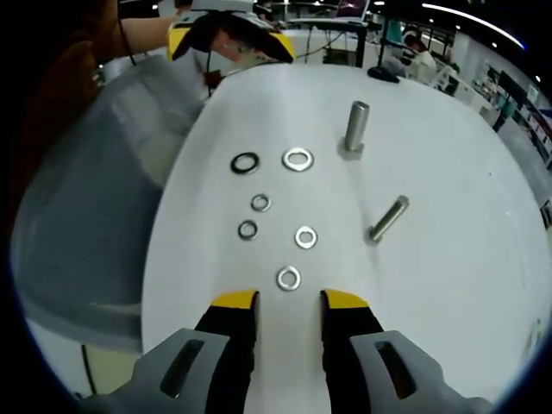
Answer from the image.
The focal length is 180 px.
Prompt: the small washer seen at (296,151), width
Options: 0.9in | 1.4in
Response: 1.4in

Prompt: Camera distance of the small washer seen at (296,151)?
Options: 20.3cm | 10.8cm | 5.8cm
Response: 20.3cm

